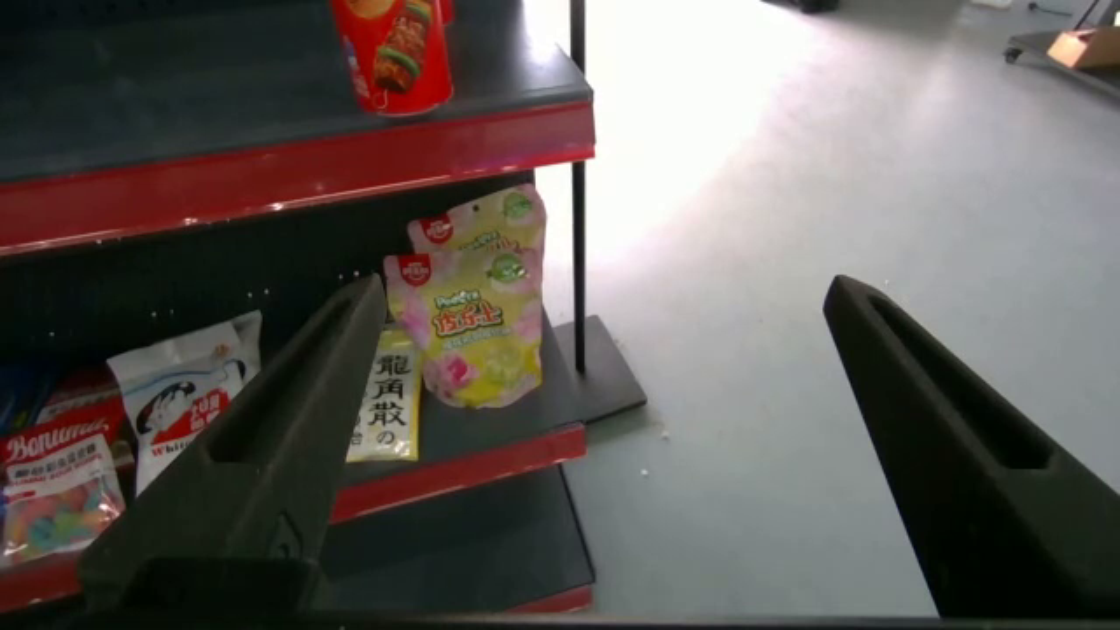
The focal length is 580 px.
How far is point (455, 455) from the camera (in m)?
0.684
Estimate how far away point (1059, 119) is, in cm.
227.2
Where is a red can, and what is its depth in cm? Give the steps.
Position in the image: (394, 51)
Opposite edges: (352, 58), (446, 56)
Size in the image = √((446 - 352)² + (58 - 56)²) = 94 px
Actual size ≈ 5.9 cm
Depth = focal length · actual size / size in the image = 580 · 5.9 / 94 = 36.4 cm
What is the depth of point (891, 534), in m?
1.164
